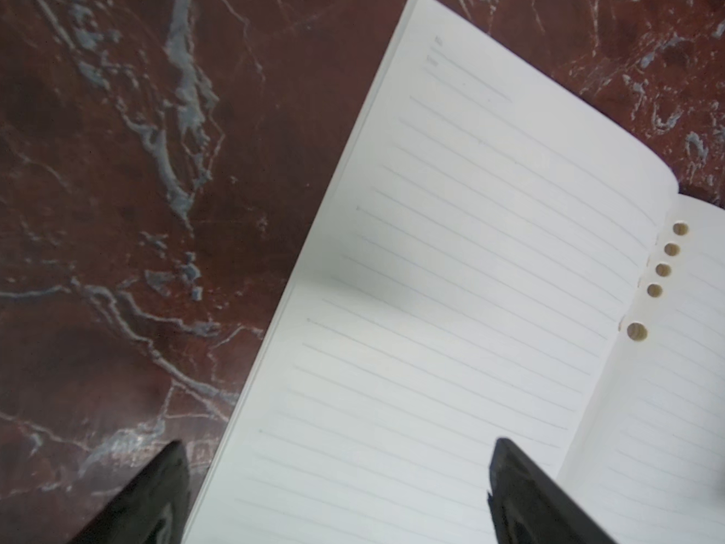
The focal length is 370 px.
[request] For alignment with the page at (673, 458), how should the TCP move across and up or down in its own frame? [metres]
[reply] You'd move 0.173 metres to the right and 0.088 metres down.
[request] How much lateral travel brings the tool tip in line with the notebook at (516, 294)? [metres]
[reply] Maybe 0.074 metres to the right.
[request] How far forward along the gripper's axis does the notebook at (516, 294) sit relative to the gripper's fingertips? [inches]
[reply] 2.6 inches ahead.
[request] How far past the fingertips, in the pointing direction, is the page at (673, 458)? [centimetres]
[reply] Around 5.9 centimetres forward.
